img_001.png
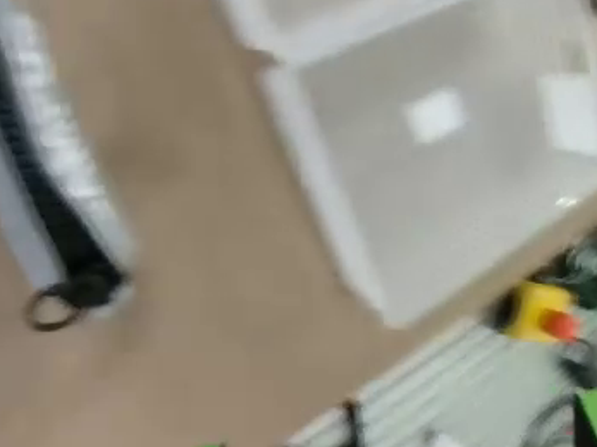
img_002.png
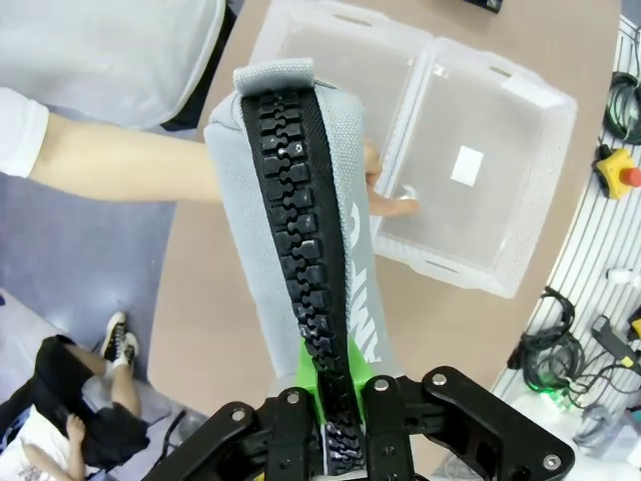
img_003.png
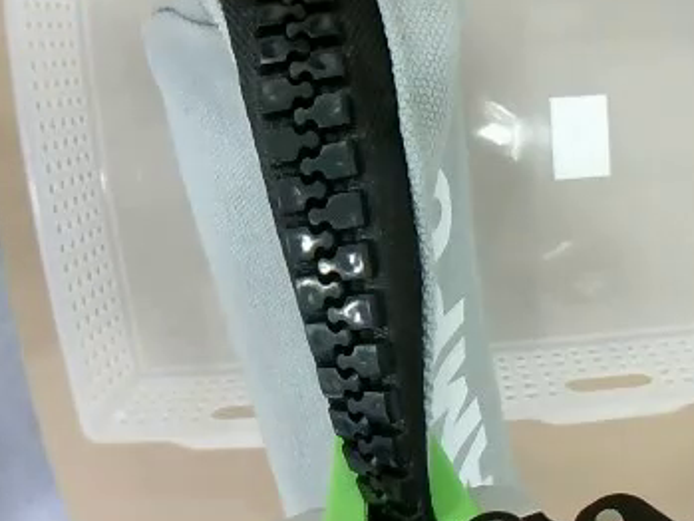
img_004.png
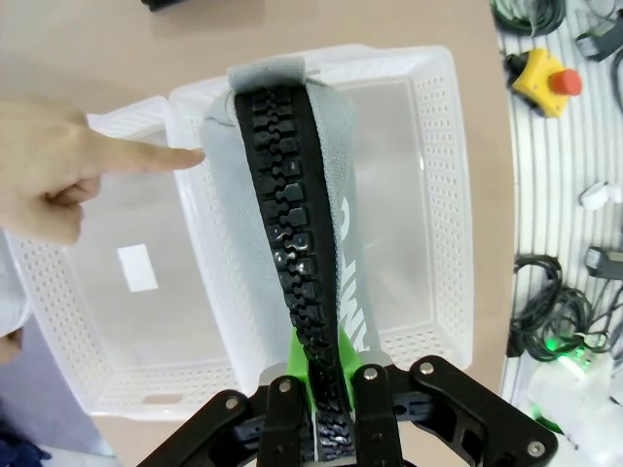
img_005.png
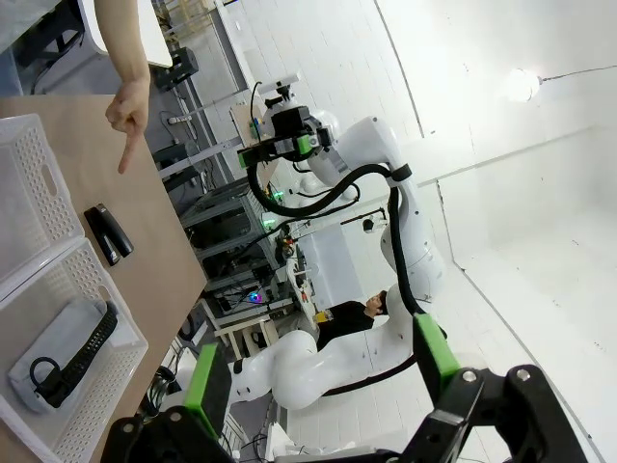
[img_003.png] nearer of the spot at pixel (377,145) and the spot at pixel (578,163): the spot at pixel (377,145)
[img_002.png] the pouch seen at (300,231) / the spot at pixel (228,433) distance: 6 centimeters
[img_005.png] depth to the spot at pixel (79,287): 49 centimeters
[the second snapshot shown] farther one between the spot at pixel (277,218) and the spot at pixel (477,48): the spot at pixel (477,48)
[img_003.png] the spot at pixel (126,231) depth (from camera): 46 centimeters
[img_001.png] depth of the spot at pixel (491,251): 50 centimeters
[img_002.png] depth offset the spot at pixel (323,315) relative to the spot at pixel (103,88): -30 centimeters
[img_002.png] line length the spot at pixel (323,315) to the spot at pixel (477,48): 51 centimeters
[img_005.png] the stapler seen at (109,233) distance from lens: 58 centimeters
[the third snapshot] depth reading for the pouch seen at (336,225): 11 centimeters
